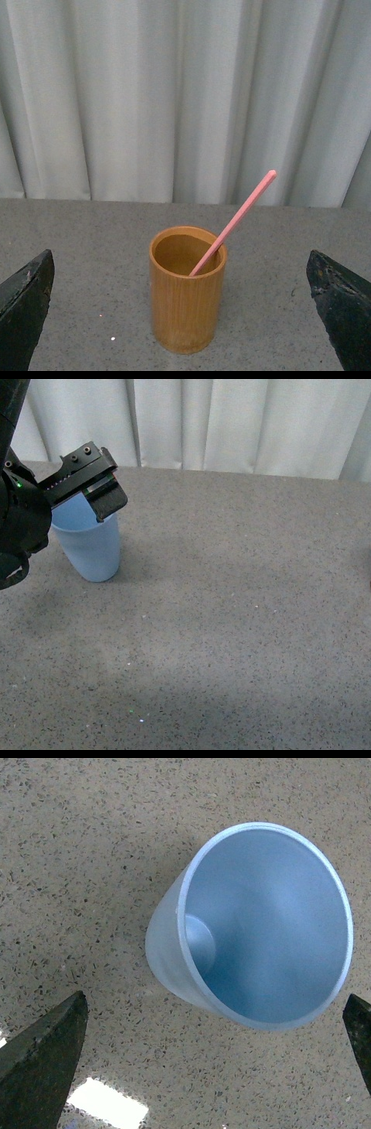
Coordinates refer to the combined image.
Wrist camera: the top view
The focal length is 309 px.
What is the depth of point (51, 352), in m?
0.365
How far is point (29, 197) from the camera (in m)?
0.664
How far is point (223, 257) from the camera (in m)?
0.317
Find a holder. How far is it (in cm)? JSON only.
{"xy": [187, 290], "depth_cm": 30.3}
